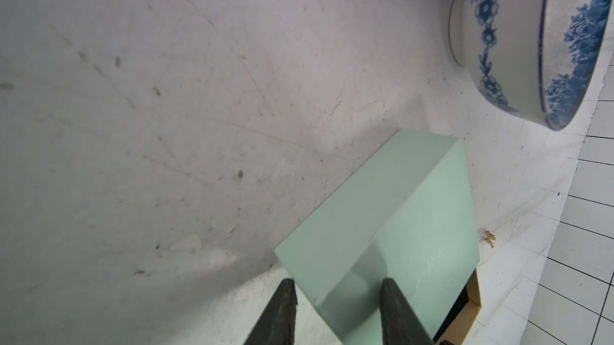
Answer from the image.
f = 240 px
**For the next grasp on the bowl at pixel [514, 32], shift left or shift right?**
Should be right.

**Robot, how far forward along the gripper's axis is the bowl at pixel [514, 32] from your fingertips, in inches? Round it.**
Around 2 inches forward.

